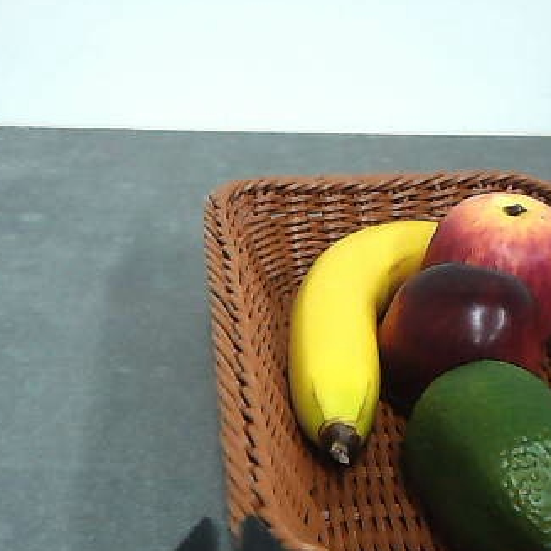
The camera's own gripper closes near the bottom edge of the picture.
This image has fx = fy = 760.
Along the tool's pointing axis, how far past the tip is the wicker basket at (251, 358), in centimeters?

15.7 cm

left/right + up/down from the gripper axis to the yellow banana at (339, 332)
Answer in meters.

right: 0.045 m; down: 0.032 m

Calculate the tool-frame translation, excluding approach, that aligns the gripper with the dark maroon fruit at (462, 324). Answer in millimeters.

right: 90 mm; down: 22 mm

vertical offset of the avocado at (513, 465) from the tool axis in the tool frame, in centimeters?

down: 4.4 cm

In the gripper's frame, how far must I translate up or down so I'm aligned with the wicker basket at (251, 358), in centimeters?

down: 2.8 cm

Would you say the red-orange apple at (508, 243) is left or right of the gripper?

right

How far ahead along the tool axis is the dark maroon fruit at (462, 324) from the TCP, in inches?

7.1 in

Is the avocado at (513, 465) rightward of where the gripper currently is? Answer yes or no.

yes

